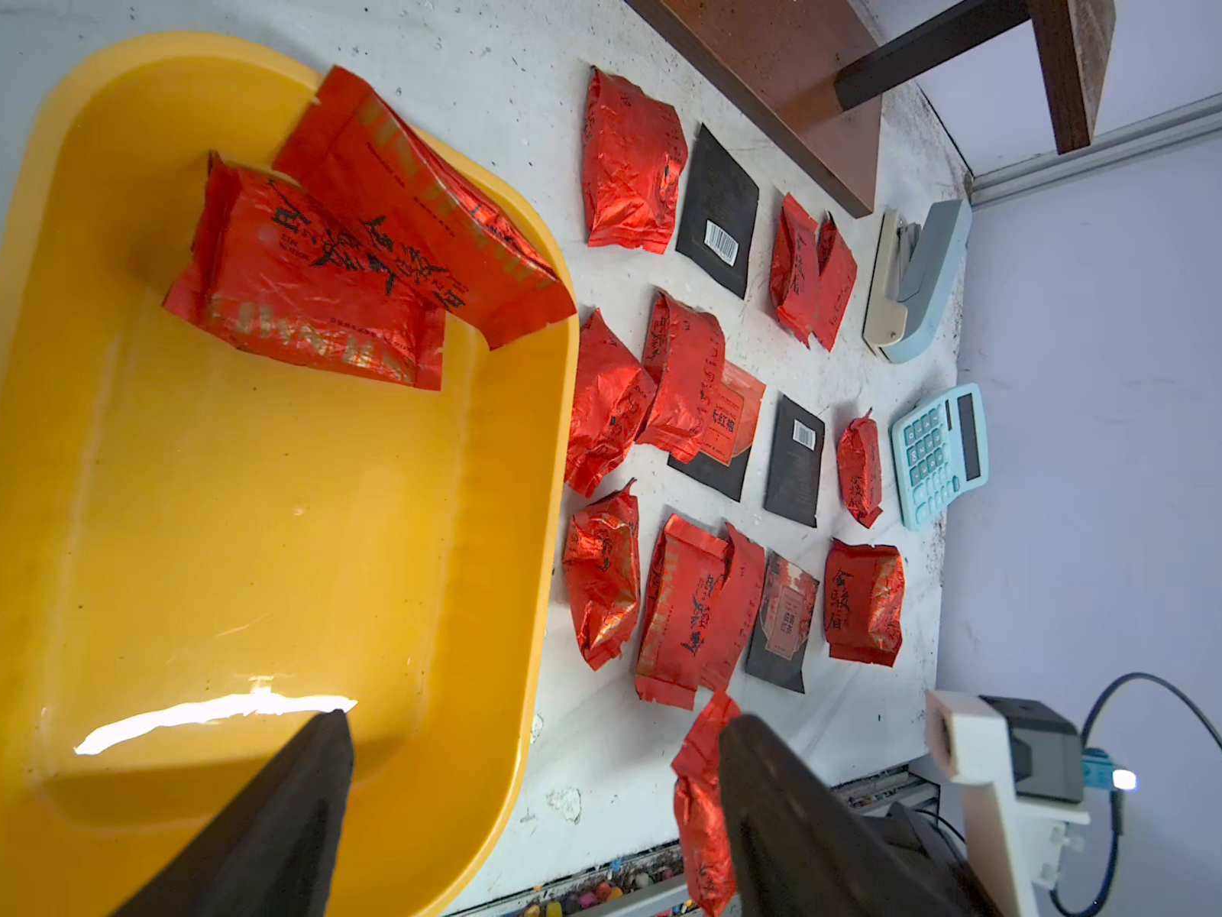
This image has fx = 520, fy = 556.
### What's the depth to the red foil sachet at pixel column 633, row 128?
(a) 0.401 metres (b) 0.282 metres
b

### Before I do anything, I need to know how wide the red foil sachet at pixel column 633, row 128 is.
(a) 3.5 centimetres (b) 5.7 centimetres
b

